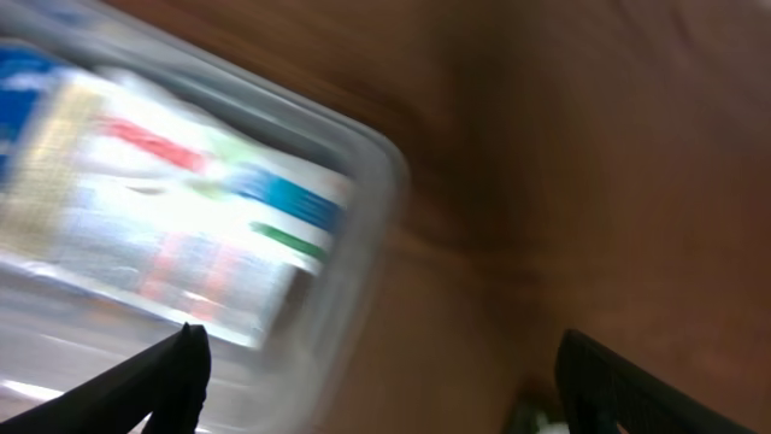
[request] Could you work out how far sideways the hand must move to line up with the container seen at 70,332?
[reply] left: 17.3 cm
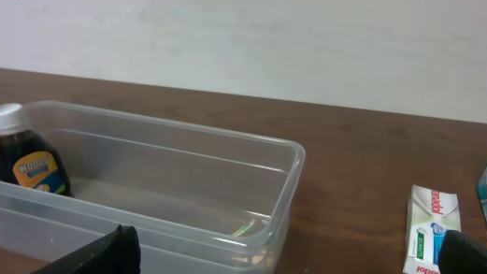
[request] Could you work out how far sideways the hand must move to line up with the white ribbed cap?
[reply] left: 26.2 cm
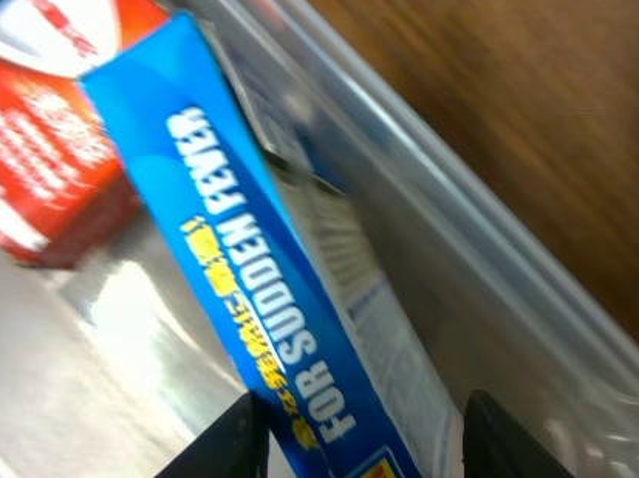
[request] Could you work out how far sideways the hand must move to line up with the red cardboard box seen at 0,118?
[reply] left: 11.1 cm
